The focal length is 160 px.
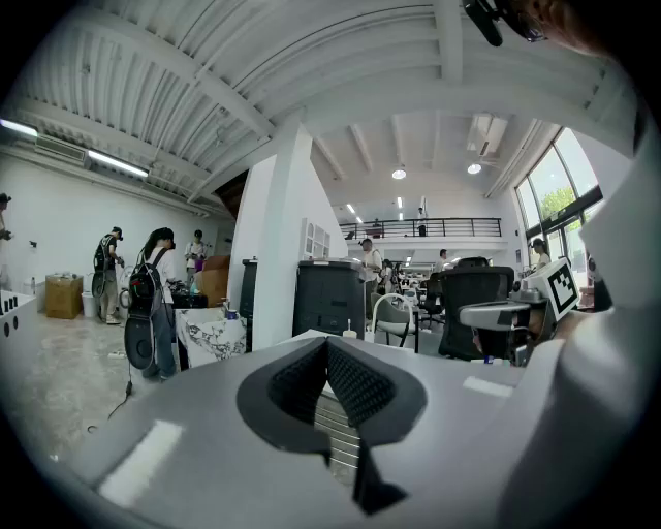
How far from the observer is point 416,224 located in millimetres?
6422

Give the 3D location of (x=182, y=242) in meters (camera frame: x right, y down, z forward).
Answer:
(-3.422, -0.465, 2.881)

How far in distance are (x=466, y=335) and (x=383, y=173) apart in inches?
288.87

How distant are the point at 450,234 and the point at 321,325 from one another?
7.070 meters

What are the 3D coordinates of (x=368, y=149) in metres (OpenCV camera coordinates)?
(1.575, -4.367, 5.169)

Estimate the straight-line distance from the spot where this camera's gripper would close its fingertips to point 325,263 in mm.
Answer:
1078

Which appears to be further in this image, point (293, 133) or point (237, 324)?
point (293, 133)

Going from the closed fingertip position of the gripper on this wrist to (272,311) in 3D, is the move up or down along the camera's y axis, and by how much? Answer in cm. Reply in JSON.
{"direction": "down", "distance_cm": 29.7}

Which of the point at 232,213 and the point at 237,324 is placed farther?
the point at 232,213

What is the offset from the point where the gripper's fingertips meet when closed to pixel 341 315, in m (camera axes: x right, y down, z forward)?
(0.098, 0.358, 1.044)

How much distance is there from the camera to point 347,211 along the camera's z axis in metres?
7.556

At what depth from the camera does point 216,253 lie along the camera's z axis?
373.0cm

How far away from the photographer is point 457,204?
5455 mm

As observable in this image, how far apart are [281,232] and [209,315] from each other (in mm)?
1006

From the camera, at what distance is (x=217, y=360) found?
0.895 meters

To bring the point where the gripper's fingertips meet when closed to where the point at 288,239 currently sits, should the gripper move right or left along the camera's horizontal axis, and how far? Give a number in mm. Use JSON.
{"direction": "left", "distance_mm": 310}

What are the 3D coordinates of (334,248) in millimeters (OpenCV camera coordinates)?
(169, -345, 3951)

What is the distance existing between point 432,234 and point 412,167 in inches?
117.28

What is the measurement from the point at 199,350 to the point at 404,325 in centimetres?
169.4

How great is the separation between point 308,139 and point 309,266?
4.355 ft

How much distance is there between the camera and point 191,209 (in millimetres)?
2901

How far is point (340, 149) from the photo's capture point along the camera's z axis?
17.351ft

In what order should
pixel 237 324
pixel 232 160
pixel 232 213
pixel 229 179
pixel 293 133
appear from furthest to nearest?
pixel 232 213
pixel 229 179
pixel 232 160
pixel 293 133
pixel 237 324

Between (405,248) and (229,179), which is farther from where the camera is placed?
(405,248)

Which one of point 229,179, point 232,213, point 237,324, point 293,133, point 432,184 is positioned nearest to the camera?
point 237,324

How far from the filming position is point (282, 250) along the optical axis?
1.125 metres

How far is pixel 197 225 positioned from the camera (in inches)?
126.79
